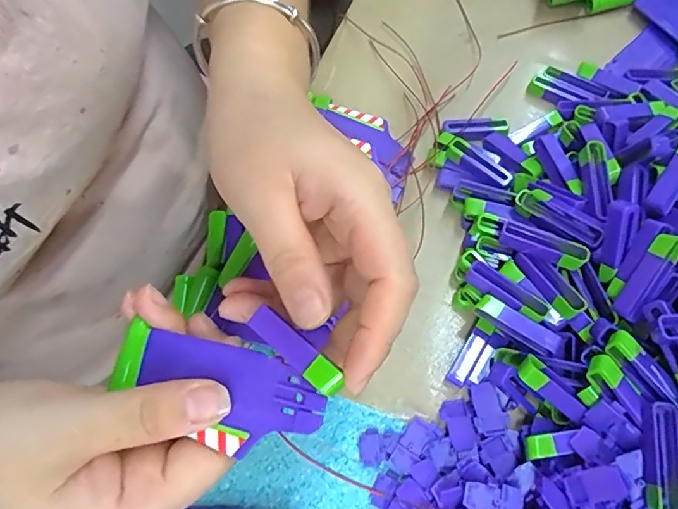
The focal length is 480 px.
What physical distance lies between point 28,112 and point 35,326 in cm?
13.7

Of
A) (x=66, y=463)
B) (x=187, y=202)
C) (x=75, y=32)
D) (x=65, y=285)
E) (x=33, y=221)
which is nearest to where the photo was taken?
(x=66, y=463)

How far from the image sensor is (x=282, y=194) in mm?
182

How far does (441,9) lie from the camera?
37.7 cm

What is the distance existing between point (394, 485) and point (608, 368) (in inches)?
4.70

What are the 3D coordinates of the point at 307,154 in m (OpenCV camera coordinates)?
(-0.011, -0.037, 0.181)

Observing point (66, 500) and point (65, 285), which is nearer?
point (66, 500)

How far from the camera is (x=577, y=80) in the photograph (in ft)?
1.058

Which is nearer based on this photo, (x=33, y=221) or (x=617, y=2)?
(x=33, y=221)

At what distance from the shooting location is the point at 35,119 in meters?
0.210

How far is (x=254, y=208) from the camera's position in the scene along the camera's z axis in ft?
0.599

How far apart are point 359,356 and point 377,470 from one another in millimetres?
114

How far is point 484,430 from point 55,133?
0.246 metres

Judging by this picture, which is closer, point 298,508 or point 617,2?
point 298,508

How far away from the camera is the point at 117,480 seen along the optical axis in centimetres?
17.3

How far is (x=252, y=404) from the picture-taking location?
182 millimetres

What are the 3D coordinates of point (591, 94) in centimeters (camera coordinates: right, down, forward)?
(17.3, -10.9, 31.7)

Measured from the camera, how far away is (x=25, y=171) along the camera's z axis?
21.9 cm

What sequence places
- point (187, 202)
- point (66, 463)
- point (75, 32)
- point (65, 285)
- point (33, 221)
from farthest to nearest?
point (187, 202)
point (65, 285)
point (33, 221)
point (75, 32)
point (66, 463)

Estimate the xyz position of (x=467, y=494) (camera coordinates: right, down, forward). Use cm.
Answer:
(6.0, 11.1, 22.1)

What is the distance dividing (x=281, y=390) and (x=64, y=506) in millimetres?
76

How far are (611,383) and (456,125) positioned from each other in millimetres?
184

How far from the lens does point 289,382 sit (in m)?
0.181
